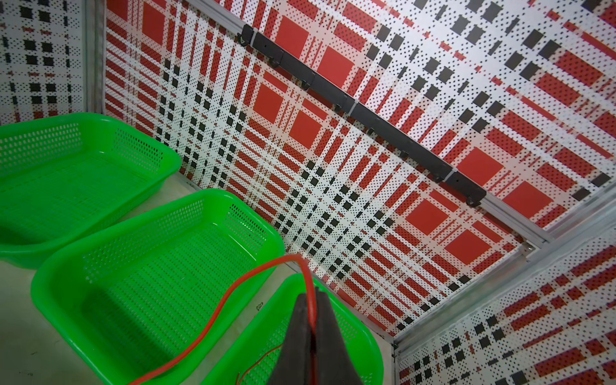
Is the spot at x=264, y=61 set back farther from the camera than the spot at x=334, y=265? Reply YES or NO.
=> NO
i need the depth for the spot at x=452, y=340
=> 0.539m
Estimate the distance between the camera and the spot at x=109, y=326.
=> 0.363m
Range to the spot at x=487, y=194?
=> 0.438m
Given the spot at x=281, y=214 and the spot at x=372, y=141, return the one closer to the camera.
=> the spot at x=372, y=141
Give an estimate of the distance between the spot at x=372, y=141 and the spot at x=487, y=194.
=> 0.254m
